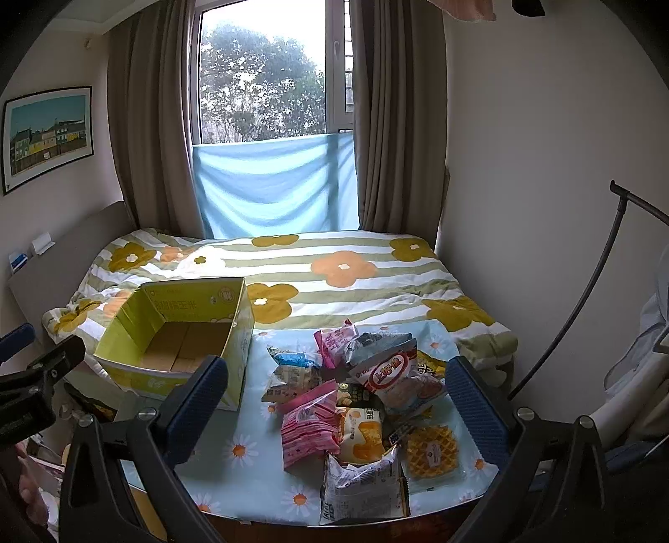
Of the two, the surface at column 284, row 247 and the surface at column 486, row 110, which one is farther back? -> surface at column 284, row 247
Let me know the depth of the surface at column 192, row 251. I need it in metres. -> 1.32
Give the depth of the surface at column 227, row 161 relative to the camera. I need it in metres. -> 1.43
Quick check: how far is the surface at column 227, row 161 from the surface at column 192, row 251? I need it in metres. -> 0.63
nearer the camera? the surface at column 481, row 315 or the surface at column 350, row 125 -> surface at column 481, row 315
